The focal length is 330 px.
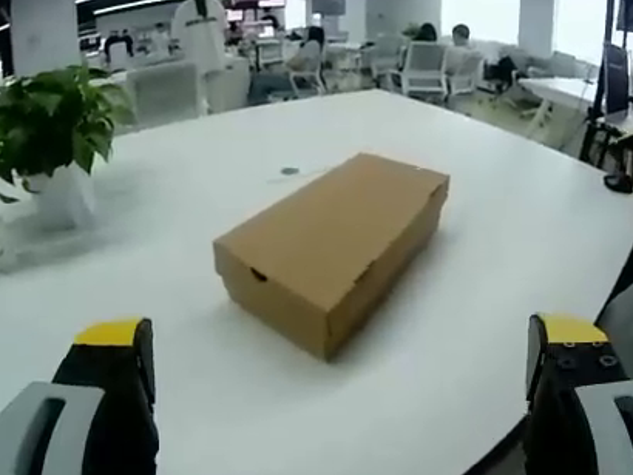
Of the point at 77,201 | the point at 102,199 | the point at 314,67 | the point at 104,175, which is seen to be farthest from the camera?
the point at 314,67

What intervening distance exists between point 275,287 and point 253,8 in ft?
11.80

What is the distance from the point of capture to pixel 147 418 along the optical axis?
2.70 inches

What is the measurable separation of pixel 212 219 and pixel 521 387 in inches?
19.82

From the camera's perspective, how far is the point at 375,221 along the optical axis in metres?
0.36

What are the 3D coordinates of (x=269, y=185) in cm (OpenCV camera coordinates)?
(-9.2, -9.9, 62.6)

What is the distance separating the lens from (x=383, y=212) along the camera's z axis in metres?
0.37

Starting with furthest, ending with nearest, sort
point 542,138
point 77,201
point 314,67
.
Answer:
point 314,67 > point 542,138 > point 77,201

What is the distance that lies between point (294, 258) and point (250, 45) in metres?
3.52

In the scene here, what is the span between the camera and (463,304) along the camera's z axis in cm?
36.4

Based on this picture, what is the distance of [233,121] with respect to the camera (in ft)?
3.25

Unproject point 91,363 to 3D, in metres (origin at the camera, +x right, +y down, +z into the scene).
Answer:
(-0.064, 0.039, 0.073)

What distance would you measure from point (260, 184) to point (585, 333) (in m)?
0.60

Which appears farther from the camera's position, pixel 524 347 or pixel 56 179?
pixel 56 179

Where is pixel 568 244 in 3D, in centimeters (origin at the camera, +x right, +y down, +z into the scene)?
(40.9, 3.1, 42.1)

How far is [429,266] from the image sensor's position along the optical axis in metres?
0.42

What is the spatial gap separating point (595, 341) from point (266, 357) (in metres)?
0.30

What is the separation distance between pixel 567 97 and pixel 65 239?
2583 millimetres

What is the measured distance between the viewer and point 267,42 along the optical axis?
123.25 inches

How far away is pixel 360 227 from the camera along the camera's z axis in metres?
0.35

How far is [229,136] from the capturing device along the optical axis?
87.4 centimetres

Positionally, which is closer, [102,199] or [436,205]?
[436,205]

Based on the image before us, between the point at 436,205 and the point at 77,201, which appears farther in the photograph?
the point at 77,201
